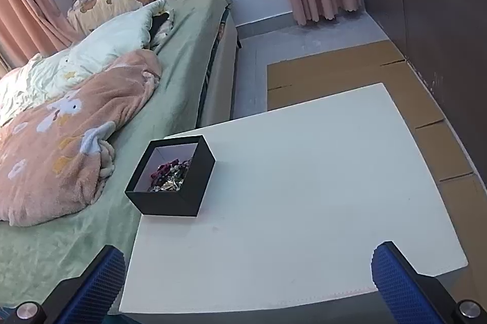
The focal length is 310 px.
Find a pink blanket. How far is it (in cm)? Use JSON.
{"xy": [48, 163], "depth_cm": 58.0}
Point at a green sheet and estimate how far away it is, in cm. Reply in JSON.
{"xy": [11, 267], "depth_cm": 51.2}
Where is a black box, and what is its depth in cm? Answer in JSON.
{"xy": [164, 202], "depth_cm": 45.4}
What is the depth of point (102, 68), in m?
1.01
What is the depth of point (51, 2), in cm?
171.5
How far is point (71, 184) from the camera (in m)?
0.56
